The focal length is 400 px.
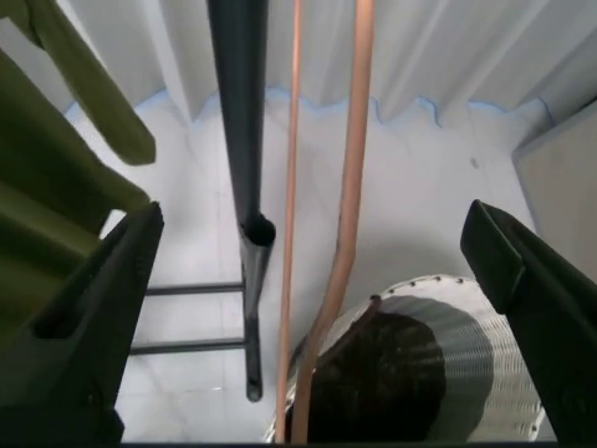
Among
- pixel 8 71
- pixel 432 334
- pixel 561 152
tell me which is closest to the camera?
pixel 8 71

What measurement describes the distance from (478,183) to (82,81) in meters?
1.15

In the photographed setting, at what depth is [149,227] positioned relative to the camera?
0.20 m

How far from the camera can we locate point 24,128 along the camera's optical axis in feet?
1.19

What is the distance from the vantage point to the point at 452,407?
833 millimetres

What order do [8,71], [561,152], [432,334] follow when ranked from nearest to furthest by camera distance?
[8,71], [432,334], [561,152]

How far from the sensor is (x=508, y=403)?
0.69 m

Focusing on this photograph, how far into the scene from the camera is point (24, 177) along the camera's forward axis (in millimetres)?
384

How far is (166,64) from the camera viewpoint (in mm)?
991

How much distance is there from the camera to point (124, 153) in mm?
571

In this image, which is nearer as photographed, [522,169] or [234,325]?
[234,325]

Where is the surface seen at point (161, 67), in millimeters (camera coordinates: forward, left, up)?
(1062, 371, 420)

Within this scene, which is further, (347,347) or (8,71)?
(347,347)

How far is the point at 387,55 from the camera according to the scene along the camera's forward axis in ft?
3.52

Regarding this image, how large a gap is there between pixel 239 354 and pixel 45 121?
781mm

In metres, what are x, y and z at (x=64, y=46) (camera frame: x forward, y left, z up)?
(0.402, 0.242, 0.183)

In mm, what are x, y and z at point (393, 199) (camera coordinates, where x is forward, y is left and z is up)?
(1215, -281, 73)

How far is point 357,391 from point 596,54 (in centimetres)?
111.9

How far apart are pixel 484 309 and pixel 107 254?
0.74 m

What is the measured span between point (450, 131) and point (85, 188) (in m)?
1.15

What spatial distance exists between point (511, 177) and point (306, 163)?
0.65m

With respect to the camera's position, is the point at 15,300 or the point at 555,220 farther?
the point at 555,220

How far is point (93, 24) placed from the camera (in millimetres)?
857
